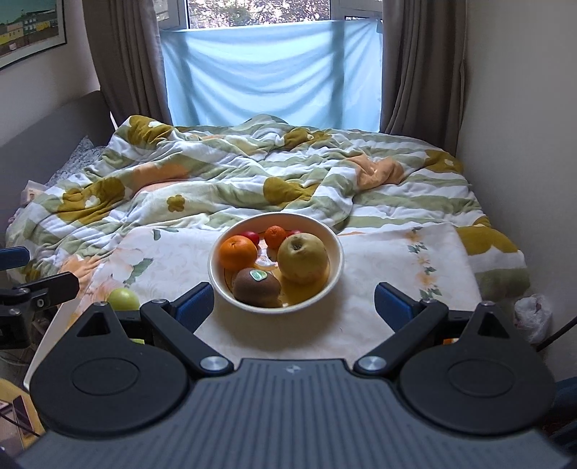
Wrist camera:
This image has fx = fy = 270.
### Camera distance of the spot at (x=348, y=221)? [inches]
It's about 30.4 inches away.

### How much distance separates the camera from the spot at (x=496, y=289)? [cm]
I'd estimate 46.6 centimetres.

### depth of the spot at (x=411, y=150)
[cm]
Depth: 109.0 centimetres.

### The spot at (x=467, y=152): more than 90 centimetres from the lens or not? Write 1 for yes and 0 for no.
1

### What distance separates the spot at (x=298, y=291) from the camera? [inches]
Looks like 14.3 inches.

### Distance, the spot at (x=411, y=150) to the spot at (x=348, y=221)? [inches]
Around 22.8 inches, point to point.

